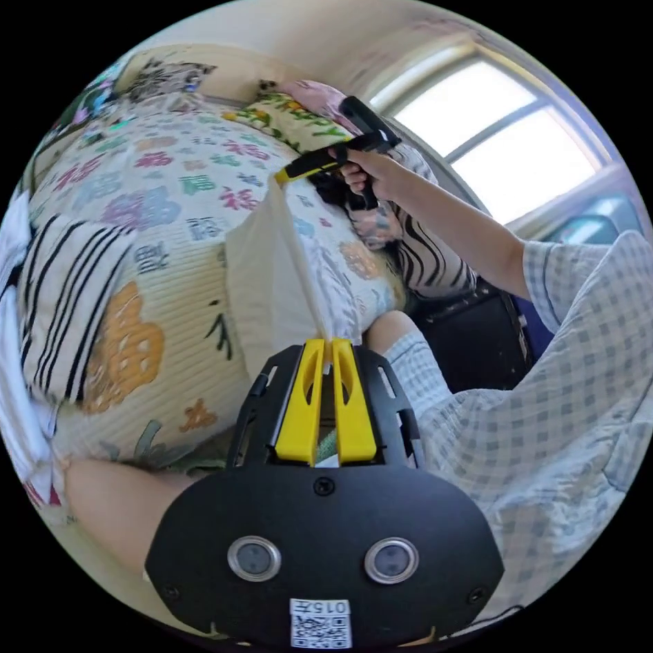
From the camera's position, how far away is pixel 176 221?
11.82 inches

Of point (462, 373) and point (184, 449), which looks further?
point (462, 373)

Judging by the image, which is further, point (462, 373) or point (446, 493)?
point (462, 373)

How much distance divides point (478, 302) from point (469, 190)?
36.86 inches

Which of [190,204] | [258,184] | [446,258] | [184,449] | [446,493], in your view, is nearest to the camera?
[446,493]

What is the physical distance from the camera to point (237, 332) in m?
0.295

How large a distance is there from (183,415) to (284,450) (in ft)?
0.845

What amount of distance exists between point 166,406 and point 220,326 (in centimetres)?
15.0

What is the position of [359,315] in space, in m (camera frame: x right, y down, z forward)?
(0.085, -0.030, 0.502)

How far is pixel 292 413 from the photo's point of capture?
7.3cm

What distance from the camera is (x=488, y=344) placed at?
575 mm

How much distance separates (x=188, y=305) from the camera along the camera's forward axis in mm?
266

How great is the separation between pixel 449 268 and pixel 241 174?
0.811 meters

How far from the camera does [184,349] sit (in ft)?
0.787

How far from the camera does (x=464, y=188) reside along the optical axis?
0.895 m

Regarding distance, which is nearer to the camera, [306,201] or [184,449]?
[184,449]

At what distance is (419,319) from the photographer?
0.788m

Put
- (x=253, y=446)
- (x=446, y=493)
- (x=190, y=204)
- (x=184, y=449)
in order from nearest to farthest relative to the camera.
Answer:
(x=446, y=493), (x=253, y=446), (x=184, y=449), (x=190, y=204)

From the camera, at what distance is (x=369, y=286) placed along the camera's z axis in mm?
596

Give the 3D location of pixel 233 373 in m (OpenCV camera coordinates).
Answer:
(-0.142, 0.071, 0.273)

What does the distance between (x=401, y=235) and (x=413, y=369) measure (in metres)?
0.621

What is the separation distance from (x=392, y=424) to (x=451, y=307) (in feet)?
2.617

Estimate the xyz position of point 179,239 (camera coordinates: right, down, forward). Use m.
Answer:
(-0.286, -0.171, 0.293)
